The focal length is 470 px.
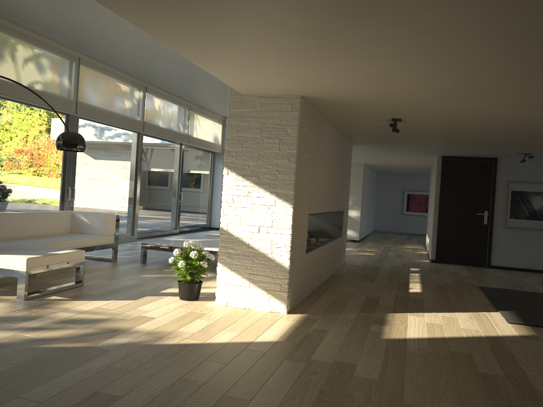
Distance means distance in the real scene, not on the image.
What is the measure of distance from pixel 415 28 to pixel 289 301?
8.64 ft

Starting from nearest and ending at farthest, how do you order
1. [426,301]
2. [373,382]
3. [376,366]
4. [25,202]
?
[373,382], [376,366], [426,301], [25,202]

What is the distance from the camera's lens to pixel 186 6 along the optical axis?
2.30m

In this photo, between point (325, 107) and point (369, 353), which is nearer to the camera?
point (369, 353)

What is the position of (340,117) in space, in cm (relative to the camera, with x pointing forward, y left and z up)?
(521, -77, 88)

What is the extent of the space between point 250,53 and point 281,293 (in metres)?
2.16

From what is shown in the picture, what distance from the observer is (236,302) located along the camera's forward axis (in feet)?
14.2

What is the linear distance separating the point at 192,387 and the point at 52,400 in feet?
2.24

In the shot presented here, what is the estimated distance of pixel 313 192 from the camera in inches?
195

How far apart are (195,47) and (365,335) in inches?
97.4

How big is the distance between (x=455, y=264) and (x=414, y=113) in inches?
186

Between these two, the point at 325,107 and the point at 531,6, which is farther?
the point at 325,107

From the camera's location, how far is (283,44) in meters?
2.79

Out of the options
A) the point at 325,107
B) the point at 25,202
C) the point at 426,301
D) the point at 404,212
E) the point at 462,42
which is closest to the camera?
the point at 462,42

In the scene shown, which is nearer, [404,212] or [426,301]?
[426,301]

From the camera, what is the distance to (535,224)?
26.5ft

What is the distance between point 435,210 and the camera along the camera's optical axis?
28.1 ft

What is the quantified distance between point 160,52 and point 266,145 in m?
3.54

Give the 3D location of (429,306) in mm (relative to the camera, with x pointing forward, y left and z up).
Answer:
(4884, -1644, -1134)

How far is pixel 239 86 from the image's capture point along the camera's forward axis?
156 inches

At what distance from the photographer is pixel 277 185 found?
423 cm

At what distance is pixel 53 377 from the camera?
2.53 m

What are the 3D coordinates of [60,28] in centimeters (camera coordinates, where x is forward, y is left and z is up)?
(617, 277, 221)
